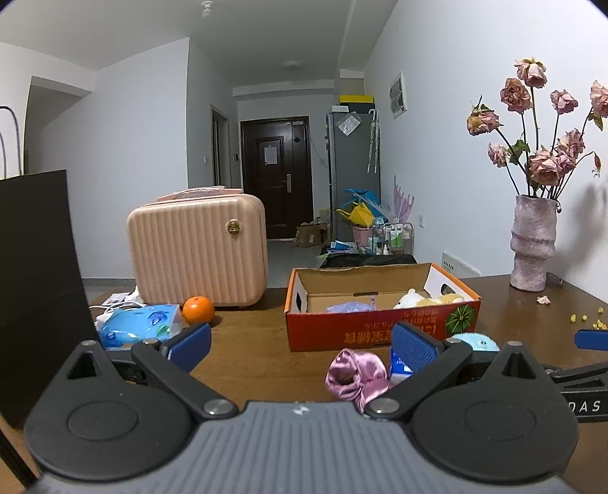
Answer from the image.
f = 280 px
### Find the depth of the surface at (366, 400).
0.26m

### Find the depth of the surface at (430, 95).
1.48m

### Find the depth of the surface at (307, 184).
4.83m

### Find the depth of the surface at (138, 150).
2.51m

### Find the depth of the surface at (193, 400).
0.06m

### Find the depth of the surface at (206, 74).
2.86m

### How far into the scene is the surface at (220, 145), counting from the camera?
3.88m

